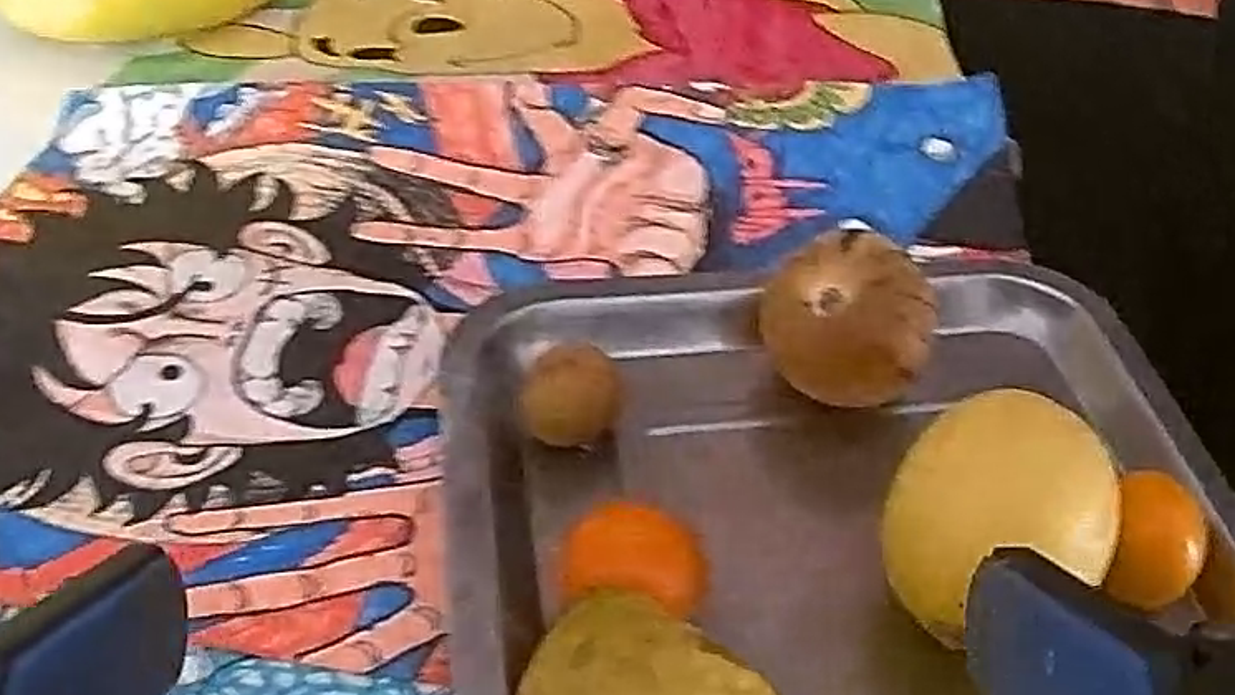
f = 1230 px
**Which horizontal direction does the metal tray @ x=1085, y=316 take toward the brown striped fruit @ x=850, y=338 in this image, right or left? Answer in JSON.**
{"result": "left"}

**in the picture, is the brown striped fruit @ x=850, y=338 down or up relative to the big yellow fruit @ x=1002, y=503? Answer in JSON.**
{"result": "up"}

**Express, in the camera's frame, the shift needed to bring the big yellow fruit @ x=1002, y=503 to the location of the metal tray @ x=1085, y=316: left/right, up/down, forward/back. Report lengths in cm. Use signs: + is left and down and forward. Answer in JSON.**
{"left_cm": -6.6, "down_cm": -3.4, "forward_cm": 11.0}

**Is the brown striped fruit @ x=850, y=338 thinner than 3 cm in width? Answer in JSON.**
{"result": false}

